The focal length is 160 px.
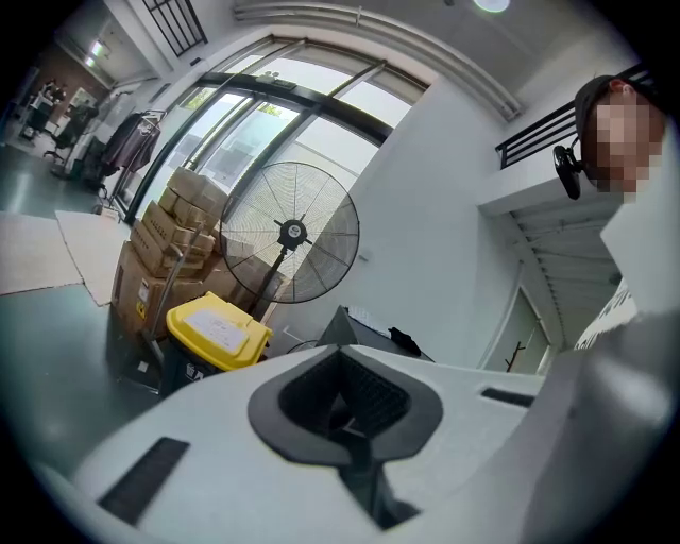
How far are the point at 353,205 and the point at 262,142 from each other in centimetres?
155.4

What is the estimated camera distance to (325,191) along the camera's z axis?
34.62 inches

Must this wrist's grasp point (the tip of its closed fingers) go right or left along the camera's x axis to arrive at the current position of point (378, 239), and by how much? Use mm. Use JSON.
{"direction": "right", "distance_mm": 306}

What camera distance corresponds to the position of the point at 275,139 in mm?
1459

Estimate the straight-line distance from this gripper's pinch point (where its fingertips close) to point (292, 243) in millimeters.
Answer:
835

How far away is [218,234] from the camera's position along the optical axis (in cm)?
86.5

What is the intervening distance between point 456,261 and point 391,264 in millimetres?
697

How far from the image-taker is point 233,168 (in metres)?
1.43

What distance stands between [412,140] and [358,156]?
2.028 ft

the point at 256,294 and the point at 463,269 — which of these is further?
the point at 463,269

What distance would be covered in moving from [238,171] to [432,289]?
2329 millimetres

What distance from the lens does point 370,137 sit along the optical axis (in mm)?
1582

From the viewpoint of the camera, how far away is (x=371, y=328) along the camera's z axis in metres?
0.73

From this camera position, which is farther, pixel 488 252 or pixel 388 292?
pixel 488 252

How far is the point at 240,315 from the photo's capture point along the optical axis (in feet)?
2.37

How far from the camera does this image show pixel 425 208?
4.237 feet

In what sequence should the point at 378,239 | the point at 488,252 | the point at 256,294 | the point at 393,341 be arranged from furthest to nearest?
the point at 488,252
the point at 378,239
the point at 256,294
the point at 393,341

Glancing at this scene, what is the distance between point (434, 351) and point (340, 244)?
1.35 metres

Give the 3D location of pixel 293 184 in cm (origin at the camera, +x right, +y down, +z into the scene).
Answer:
(-25.4, -47.7, 81.1)

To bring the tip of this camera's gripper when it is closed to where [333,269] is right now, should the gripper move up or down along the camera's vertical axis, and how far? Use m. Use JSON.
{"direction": "up", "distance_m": 0.058}

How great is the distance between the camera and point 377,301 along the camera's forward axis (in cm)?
125.3

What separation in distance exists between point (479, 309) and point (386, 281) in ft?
3.92

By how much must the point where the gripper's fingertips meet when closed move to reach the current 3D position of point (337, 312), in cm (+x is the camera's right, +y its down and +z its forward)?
(-2.0, 19.0, 77.9)

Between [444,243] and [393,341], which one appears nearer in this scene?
[393,341]

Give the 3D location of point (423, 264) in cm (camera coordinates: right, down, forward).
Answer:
(72.5, -5.2, 129.2)

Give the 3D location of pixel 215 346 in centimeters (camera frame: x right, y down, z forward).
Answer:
(-43.1, 26.7, 44.2)

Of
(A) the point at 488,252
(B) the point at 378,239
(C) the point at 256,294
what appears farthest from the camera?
(A) the point at 488,252
